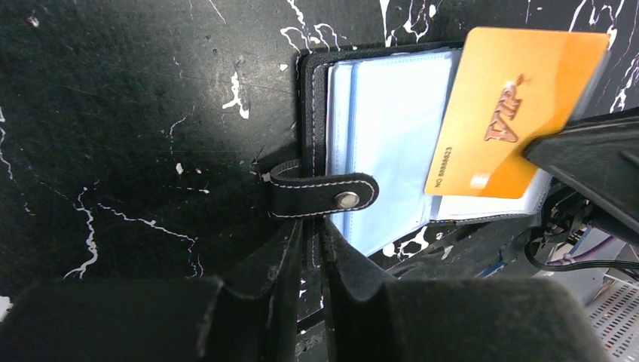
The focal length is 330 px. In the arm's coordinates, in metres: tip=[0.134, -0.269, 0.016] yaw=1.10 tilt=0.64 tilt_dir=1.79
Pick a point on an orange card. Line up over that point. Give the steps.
Orange card: pixel (527, 68)
Going straight down, the gripper lands at: (307, 222)
Offset right in the picture ~ 0.090 m
Offset up in the picture ~ 0.065 m
Picture right, in the arm's axes = (cos(yaw), sin(yaw)) = (cos(1.10), sin(1.10)) = (0.454, 0.891)
Picture up, in the arm's axes = (-sin(yaw), cos(yaw)) = (-0.891, 0.454)
Move = offset right * picture right + offset up * picture up = 0.090 * (0.454, 0.891) + 0.065 * (-0.891, 0.454) = (-0.017, 0.110) m
New position = tip + move = (0.134, -0.269) + (-0.017, 0.110) = (0.117, -0.159) m
Length of the move = sqrt((-0.017)**2 + 0.110**2) = 0.111 m
Lined up before moving (within 0.02 m)? 0.111 >= 0.02, so no
